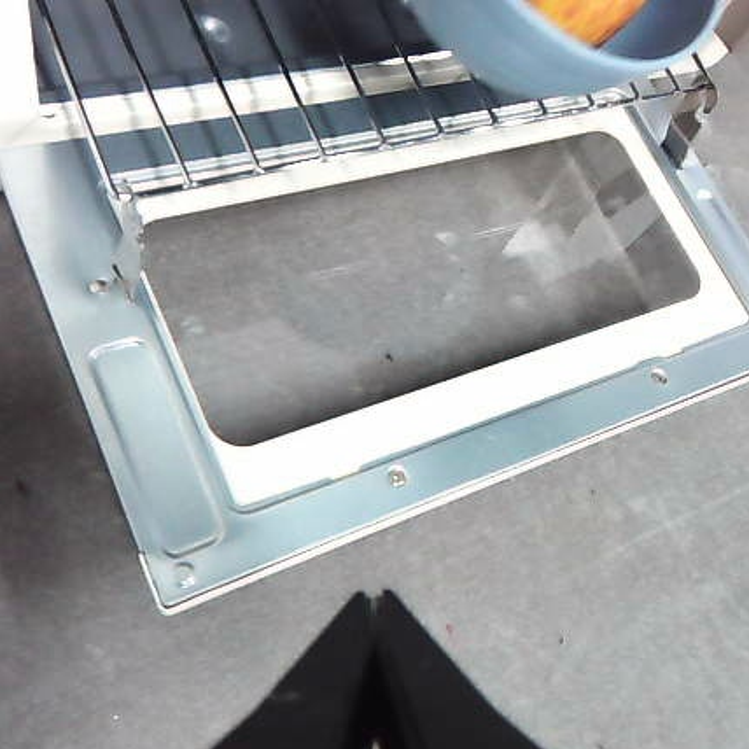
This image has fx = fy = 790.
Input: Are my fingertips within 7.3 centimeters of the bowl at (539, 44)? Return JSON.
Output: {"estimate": false}
